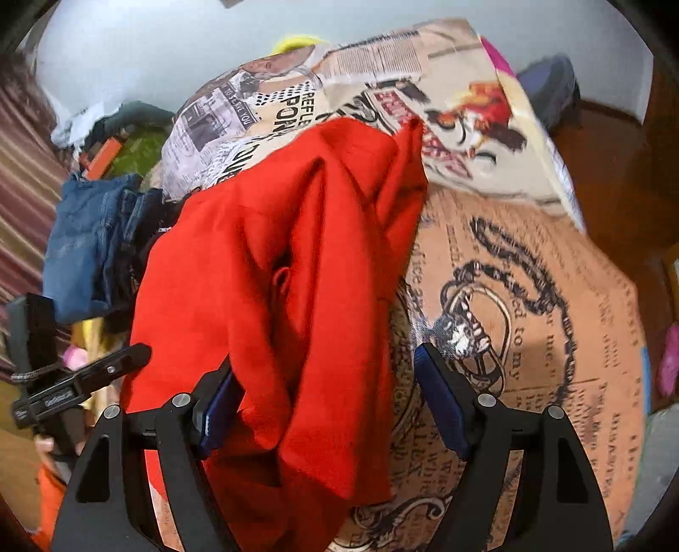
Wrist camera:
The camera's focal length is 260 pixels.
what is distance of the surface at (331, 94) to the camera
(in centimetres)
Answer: Its depth is about 37.8 centimetres.
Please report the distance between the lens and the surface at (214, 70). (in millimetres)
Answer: Estimated at 943 millimetres.
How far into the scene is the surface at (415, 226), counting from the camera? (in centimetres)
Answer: I'd say 15.3 centimetres.
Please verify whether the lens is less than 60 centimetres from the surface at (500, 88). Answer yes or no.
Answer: Yes.
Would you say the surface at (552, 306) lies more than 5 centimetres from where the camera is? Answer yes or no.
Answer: Yes.
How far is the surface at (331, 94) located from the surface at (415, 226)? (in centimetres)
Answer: Roughly 37.7 centimetres in a straight line.
